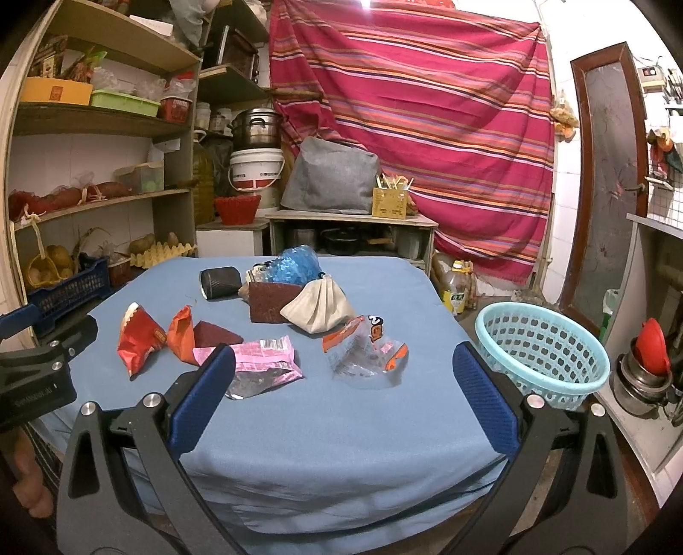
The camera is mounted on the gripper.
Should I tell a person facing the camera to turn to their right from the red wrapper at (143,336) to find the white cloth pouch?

no

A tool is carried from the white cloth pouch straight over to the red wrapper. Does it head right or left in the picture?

left

